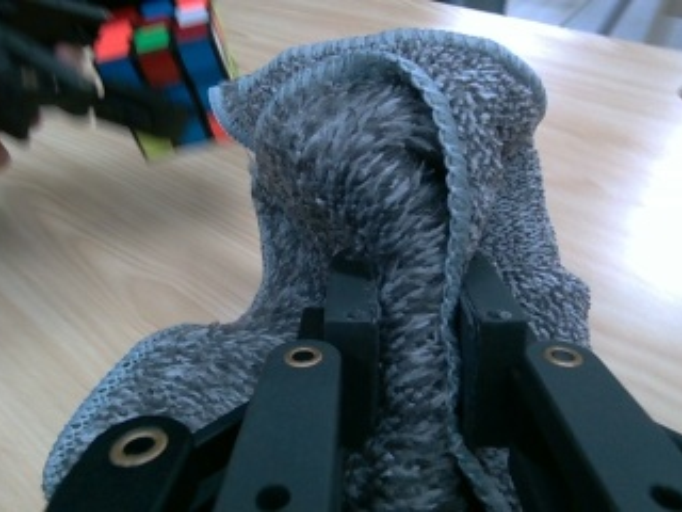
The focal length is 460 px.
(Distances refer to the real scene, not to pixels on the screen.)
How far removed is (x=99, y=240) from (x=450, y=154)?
264 mm

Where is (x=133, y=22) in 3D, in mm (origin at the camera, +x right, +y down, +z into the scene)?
(-104, -117, 237)

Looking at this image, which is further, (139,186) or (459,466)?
(139,186)

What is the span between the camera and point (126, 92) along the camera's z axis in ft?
0.75

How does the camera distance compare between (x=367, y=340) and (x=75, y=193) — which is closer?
(x=367, y=340)

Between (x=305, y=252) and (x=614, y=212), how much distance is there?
234mm

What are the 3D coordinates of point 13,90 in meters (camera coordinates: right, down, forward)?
(-0.139, -0.071, 0.205)

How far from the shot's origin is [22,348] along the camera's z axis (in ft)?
0.78

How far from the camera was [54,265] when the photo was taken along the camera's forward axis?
27.6 cm

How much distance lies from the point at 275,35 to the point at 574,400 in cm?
51.3

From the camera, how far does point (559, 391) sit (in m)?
0.06

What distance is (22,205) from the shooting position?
318 millimetres

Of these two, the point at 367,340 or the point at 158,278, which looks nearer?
the point at 367,340

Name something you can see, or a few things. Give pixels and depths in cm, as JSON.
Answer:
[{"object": "grey cloth", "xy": [397, 193], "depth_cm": 8.8}]

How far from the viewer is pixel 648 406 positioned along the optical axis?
0.618 feet

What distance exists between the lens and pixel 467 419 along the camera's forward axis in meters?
0.08

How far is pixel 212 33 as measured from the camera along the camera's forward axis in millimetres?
231

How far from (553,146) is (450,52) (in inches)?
10.02
